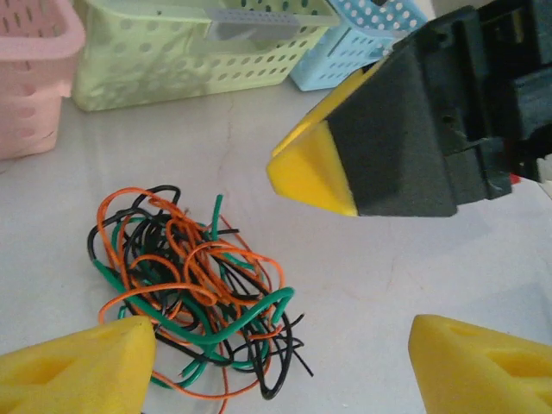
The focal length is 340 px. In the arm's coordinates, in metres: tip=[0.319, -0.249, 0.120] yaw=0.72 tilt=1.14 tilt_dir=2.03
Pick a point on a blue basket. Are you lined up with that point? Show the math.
Blue basket: at (351, 49)
Spot straight below the gripper: (185, 381)
Gap right in the image ≈ 0.093 m
Gap up in the image ≈ 0.271 m
Image right, in the arm's axes = (cos(yaw), sin(yaw)) = (cos(0.72), sin(0.72)) = (0.752, 0.659)
Image up, in the arm's axes = (-sin(yaw), cos(yaw)) = (-0.659, 0.752)
Move = gap right × image right + gap up × image up = 0.093 × (0.752, 0.659) + 0.271 × (-0.659, 0.752) = (-0.109, 0.265) m
Target = tip + move = (0.319, -0.249) + (-0.109, 0.265) = (0.210, 0.016) m
Distance to move = √((-0.109)² + 0.265²) = 0.287 m
Lined up (within 0.02 m)? 0.287 ≥ 0.02, so no
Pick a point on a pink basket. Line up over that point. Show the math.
Pink basket: at (40, 30)
Spot straight below the gripper: (185, 381)
Gap right in the image ≈ -0.106 m
Gap up in the image ≈ 0.131 m
Image right, in the arm's axes = (cos(yaw), sin(yaw)) = (cos(0.72), sin(0.72)) = (0.752, 0.659)
Image up, in the arm's axes = (-sin(yaw), cos(yaw)) = (-0.659, 0.752)
Move = gap right × image right + gap up × image up = -0.106 × (0.752, 0.659) + 0.131 × (-0.659, 0.752) = (-0.166, 0.029) m
Target = tip + move = (0.319, -0.249) + (-0.166, 0.029) = (0.153, -0.220) m
Distance to move = √((-0.166)² + 0.029²) = 0.169 m
Lined up before the move (within 0.02 m)? 0.169 ≥ 0.02, so no
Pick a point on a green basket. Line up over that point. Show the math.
Green basket: at (156, 51)
Spot straight below the gripper: (185, 381)
Gap right in the image ≈ -0.058 m
Gap up in the image ≈ 0.157 m
Image right, in the arm's axes = (cos(yaw), sin(yaw)) = (cos(0.72), sin(0.72)) = (0.752, 0.659)
Image up, in the arm's axes = (-sin(yaw), cos(yaw)) = (-0.659, 0.752)
Move = gap right × image right + gap up × image up = -0.058 × (0.752, 0.659) + 0.157 × (-0.659, 0.752) = (-0.147, 0.080) m
Target = tip + move = (0.319, -0.249) + (-0.147, 0.080) = (0.172, -0.169) m
Distance to move = √((-0.147)² + 0.080²) = 0.167 m
Lined up before the move (within 0.02 m)? 0.167 ≥ 0.02, so no
